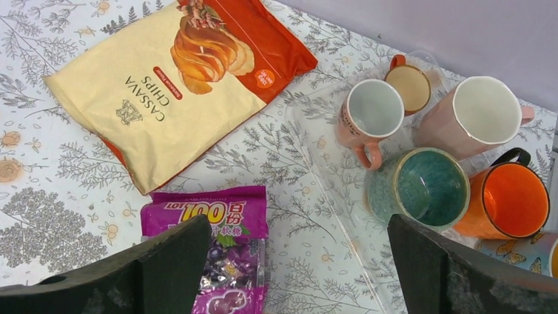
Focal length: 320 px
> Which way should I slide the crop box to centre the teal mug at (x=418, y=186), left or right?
Right
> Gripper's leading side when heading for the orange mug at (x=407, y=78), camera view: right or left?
Right
